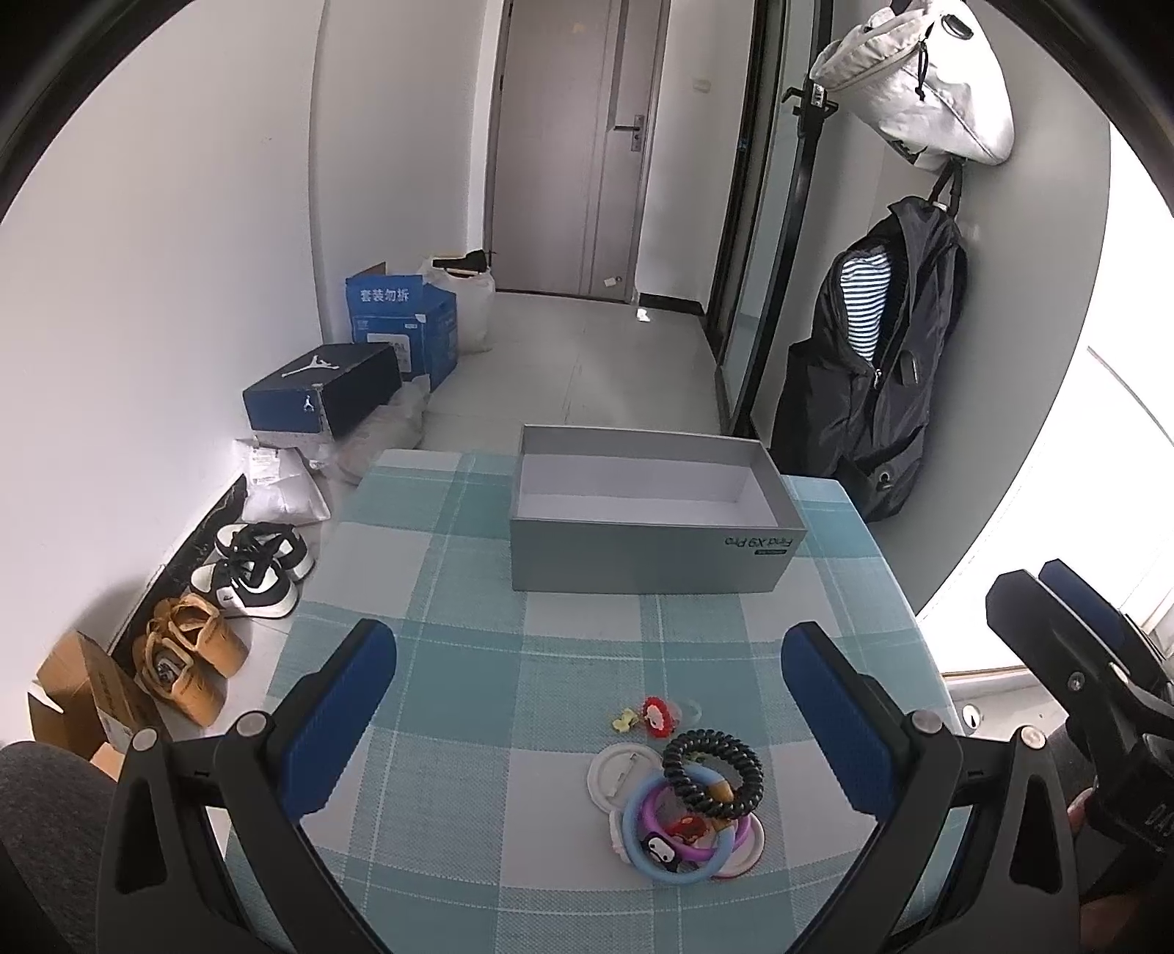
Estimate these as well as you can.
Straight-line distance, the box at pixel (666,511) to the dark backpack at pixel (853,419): 311 mm.
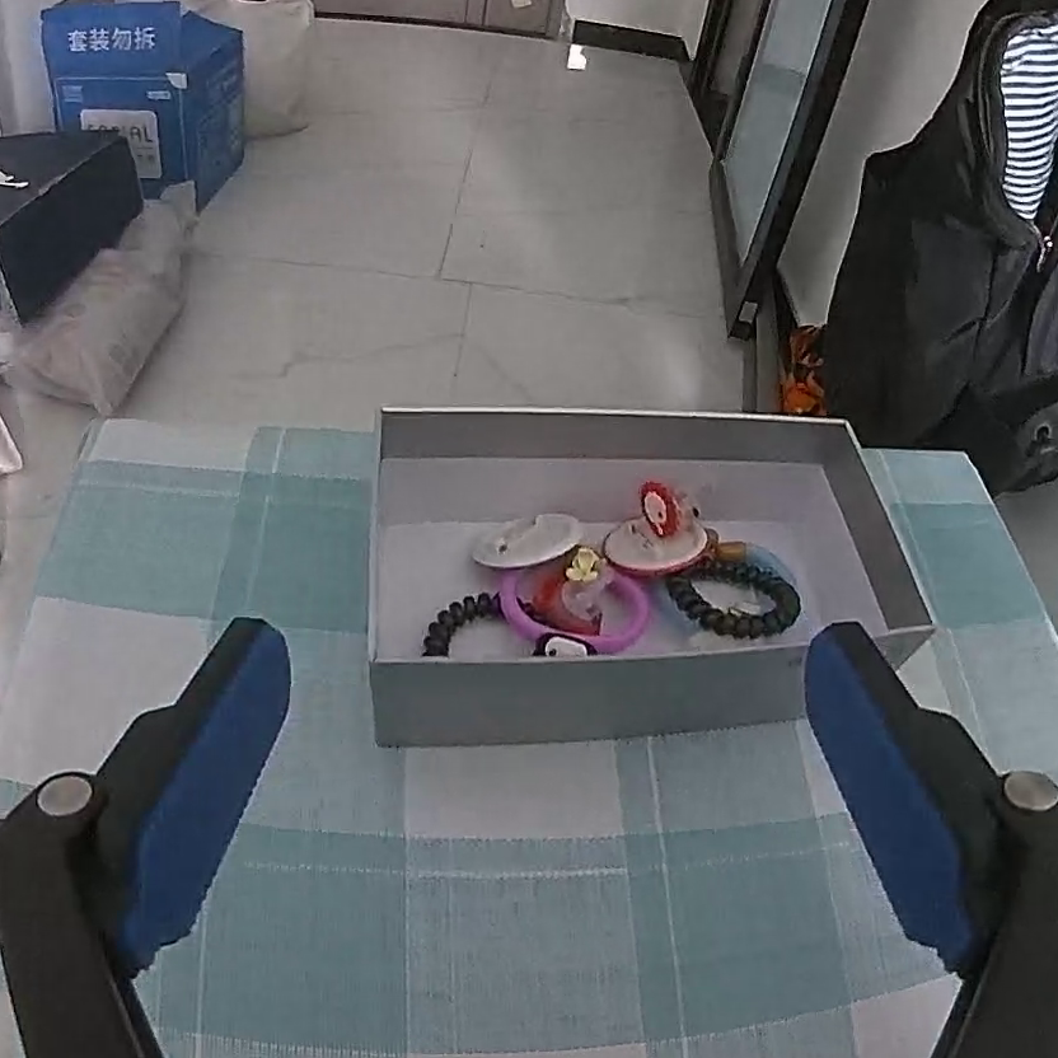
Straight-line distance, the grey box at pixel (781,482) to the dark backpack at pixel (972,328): 254 mm.
